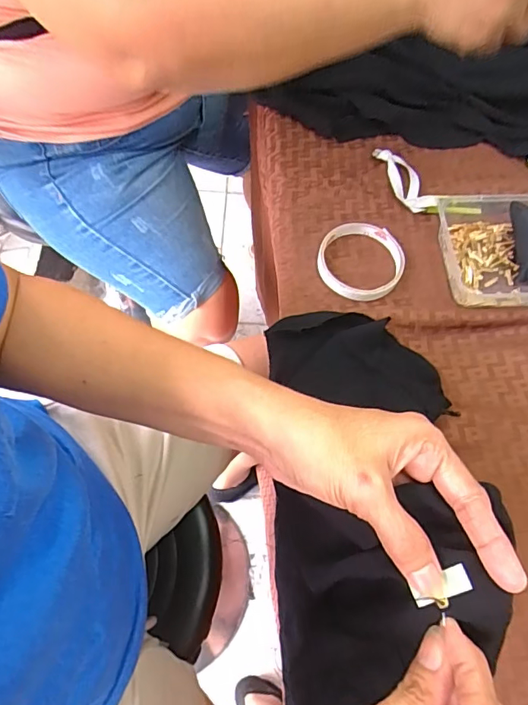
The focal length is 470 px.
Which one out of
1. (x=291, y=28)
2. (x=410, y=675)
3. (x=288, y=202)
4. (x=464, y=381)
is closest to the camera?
(x=410, y=675)

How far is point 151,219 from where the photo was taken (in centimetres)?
67.0

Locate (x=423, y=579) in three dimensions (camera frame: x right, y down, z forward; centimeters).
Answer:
(7.9, 11.2, 22.6)

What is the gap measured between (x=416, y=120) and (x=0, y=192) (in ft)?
1.924

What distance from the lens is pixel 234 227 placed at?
146.5cm

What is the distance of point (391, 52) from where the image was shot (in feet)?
1.854

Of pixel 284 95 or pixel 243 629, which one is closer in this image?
pixel 284 95

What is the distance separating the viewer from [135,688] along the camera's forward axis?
41.5 centimetres

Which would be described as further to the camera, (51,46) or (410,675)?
(51,46)

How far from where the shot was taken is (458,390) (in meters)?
0.440

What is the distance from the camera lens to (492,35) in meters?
0.369

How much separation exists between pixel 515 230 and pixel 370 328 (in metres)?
0.194

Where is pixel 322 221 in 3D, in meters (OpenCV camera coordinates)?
(0.061, -0.135, 0.497)

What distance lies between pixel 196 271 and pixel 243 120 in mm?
297

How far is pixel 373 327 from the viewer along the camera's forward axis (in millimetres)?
433

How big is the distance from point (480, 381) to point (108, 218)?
0.509 meters

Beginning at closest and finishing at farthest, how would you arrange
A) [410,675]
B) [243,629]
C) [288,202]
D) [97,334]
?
[410,675], [97,334], [288,202], [243,629]

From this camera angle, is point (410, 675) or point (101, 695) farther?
point (101, 695)

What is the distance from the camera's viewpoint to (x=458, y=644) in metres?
0.211

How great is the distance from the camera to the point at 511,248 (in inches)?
19.34

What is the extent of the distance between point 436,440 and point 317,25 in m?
0.307

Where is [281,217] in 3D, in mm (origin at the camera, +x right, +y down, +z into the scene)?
(18, -141, 504)

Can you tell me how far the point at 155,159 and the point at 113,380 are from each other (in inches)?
19.19
